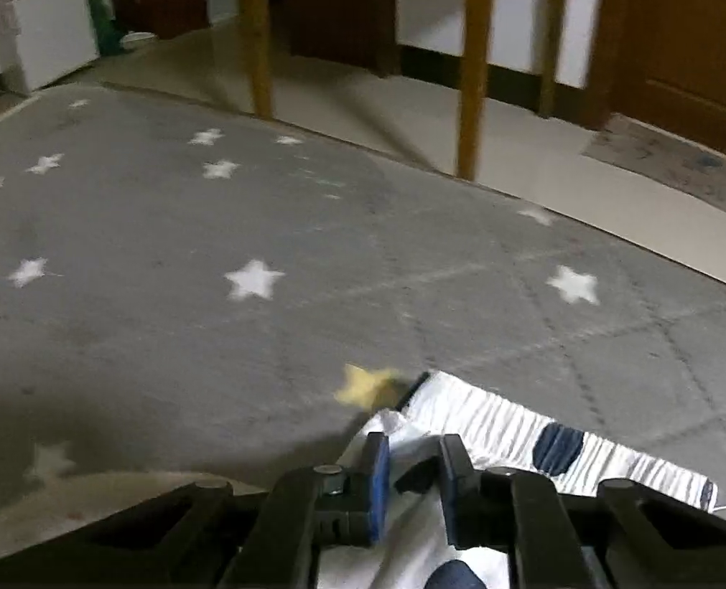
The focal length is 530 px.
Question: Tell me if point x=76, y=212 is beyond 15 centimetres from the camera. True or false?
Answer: true

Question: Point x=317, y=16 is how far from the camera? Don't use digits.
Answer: two hundred twenty-two centimetres

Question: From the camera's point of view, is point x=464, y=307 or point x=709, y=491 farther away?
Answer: point x=464, y=307

